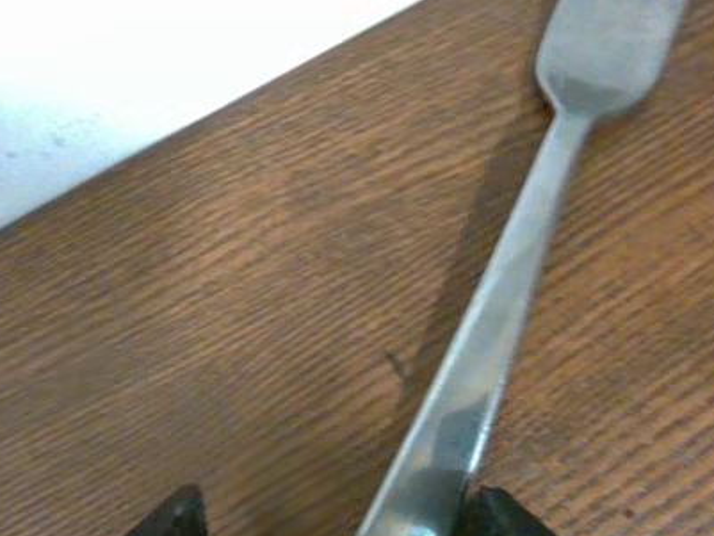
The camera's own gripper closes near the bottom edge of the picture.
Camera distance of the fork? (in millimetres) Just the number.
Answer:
125
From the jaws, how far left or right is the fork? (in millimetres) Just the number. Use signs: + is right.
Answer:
58
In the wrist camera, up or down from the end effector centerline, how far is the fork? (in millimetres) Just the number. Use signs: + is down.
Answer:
-70
